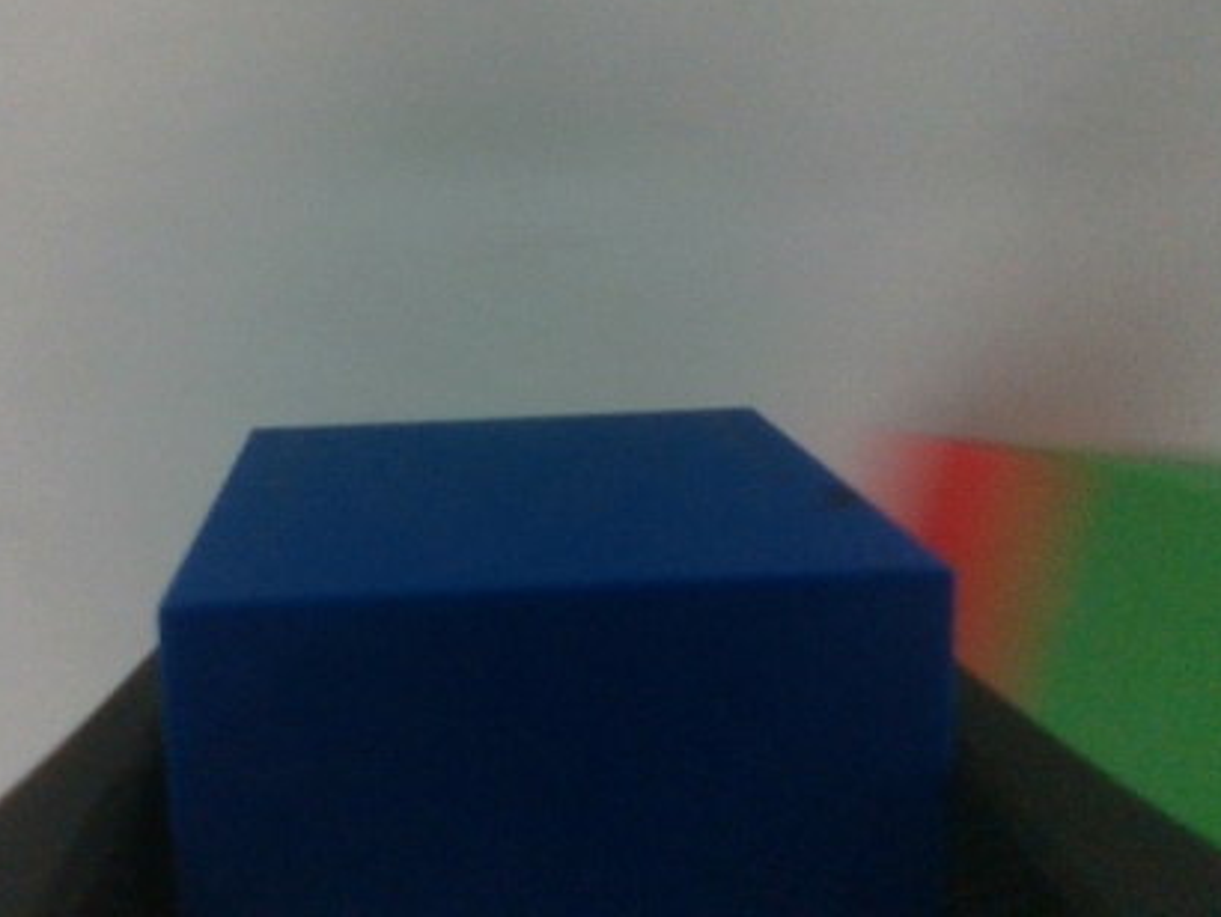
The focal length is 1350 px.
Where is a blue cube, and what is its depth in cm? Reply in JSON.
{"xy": [558, 638], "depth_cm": 9.0}
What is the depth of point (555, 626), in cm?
9.0
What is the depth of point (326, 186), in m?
0.224
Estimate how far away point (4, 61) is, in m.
0.213
